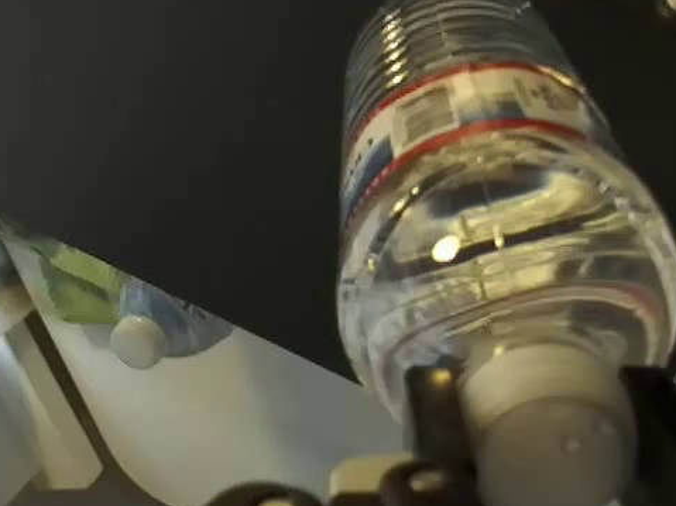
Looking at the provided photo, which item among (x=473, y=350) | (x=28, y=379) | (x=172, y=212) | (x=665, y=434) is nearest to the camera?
(x=665, y=434)

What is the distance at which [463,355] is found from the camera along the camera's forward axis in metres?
0.178

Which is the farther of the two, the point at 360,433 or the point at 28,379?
the point at 28,379

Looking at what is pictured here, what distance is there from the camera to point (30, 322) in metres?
0.827

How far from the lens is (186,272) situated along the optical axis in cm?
47.9

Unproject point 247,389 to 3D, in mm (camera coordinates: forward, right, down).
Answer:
(781, -68, 104)

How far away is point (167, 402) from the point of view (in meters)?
0.822

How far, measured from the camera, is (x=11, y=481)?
2.758 ft

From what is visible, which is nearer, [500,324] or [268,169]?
[500,324]

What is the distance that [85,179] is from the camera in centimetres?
47.2

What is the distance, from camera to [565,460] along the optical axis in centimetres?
15.8

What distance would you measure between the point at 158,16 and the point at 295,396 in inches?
15.94

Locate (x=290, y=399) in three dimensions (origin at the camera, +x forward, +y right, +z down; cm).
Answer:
(76.9, -3.6, 11.0)

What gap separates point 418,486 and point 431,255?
7.5 centimetres

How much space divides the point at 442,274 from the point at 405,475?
0.226 ft

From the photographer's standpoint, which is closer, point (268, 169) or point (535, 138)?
point (535, 138)

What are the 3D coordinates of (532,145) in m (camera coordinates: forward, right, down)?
(0.200, 0.037, -0.020)

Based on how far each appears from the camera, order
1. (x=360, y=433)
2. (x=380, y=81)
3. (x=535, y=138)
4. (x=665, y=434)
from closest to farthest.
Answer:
(x=665, y=434) < (x=535, y=138) < (x=380, y=81) < (x=360, y=433)

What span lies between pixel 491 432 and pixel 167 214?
0.327 metres

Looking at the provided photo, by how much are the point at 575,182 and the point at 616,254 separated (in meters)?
0.016

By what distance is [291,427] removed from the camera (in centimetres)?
78.5

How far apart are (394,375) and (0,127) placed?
0.336 meters

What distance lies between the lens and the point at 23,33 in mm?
443
